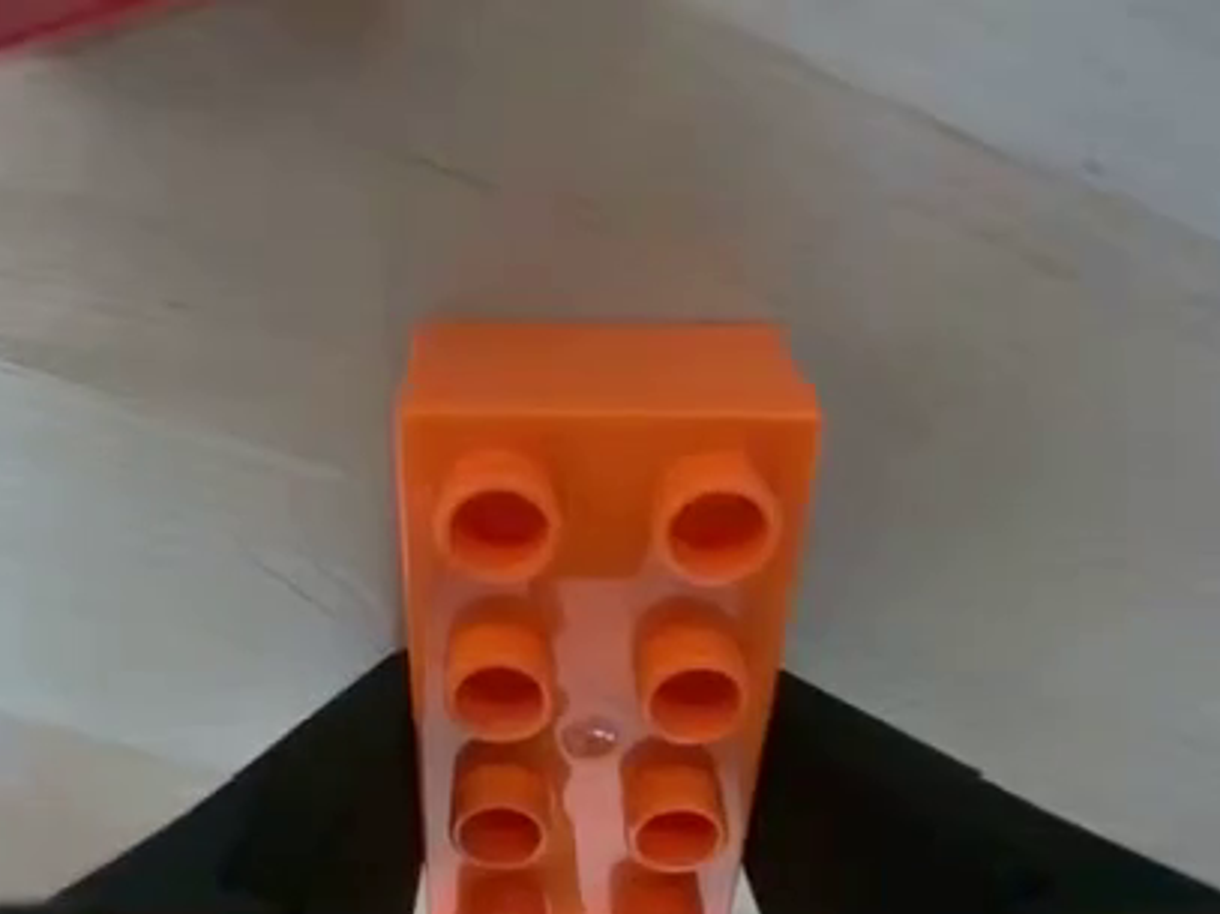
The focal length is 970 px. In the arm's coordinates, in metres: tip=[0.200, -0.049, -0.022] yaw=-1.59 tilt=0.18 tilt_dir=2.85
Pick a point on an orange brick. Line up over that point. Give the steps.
Orange brick: pixel (601, 627)
Going straight down, the gripper lands at: (594, 700)
Offset right in the image ~ -0.001 m
Offset up in the image ~ 0.023 m
Image right, in the arm's axes = (cos(yaw), sin(yaw)) = (cos(-1.59), sin(-1.59)) = (-0.019, -1.000)
Image up, in the arm's axes = (-sin(yaw), cos(yaw)) = (1.000, -0.019)
Move = offset right * image right + offset up * image up = -0.001 * (-0.019, -1.000) + 0.023 * (1.000, -0.019) = (0.023, 0.001) m
Goal = tip + move = (0.200, -0.049) + (0.023, 0.001) = (0.223, -0.048) m
Distance to move = sqrt(0.023**2 + 0.001**2) = 0.023 m
Already lined up (within 0.02 m)? 0.023 >= 0.02, so no
